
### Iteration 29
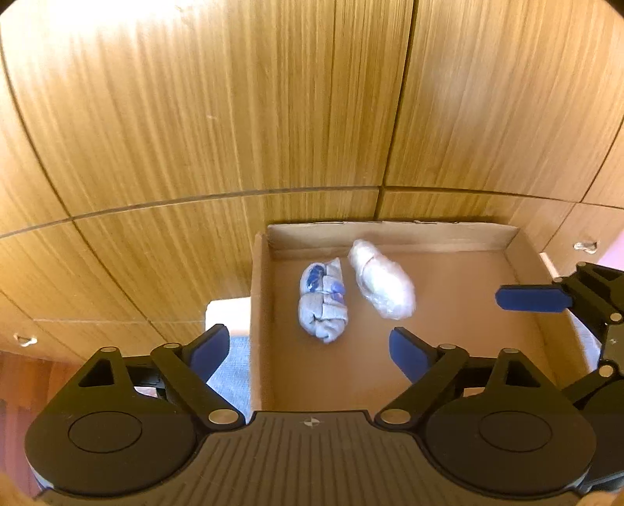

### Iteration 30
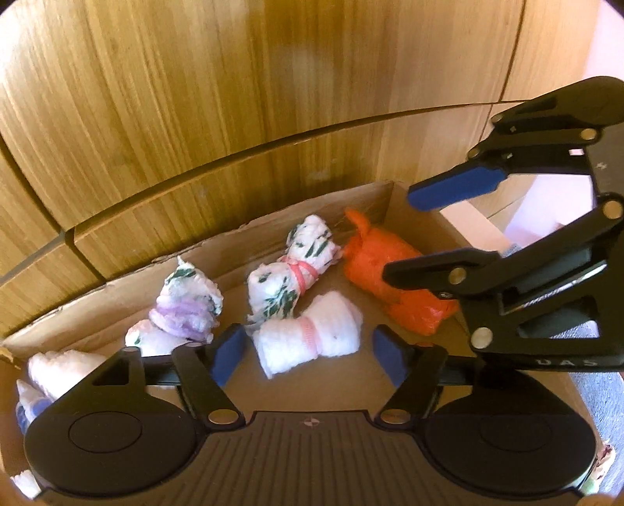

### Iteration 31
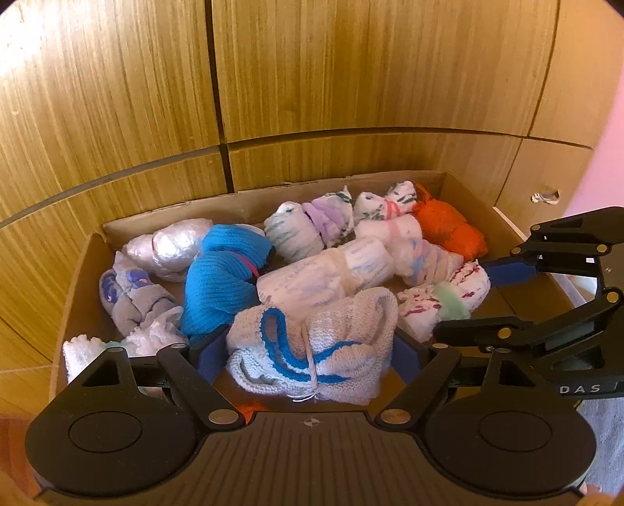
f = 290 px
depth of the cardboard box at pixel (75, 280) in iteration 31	0.140 metres
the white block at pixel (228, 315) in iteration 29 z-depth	0.276 metres
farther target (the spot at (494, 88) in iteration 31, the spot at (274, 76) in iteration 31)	The spot at (494, 88) in iteration 31
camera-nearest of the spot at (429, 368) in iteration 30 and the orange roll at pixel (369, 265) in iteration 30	The spot at (429, 368) in iteration 30
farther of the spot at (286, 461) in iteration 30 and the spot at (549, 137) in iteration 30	The spot at (549, 137) in iteration 30
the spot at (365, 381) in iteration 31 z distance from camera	0.121 metres
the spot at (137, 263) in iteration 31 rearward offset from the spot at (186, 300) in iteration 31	0.025 metres
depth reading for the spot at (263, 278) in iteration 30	0.156 metres
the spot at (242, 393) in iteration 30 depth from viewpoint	0.146 metres
